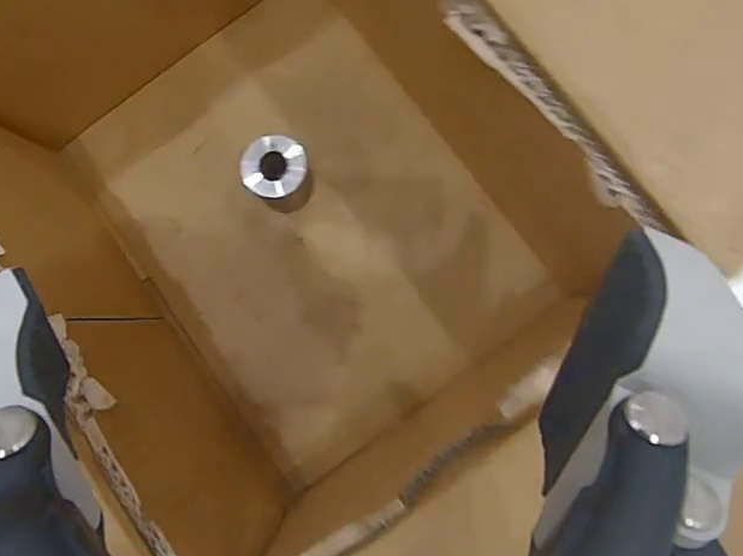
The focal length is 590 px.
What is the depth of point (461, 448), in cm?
22.7
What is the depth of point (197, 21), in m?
0.385
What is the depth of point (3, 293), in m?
0.107
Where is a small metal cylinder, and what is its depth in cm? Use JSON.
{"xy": [272, 169], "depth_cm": 35.3}
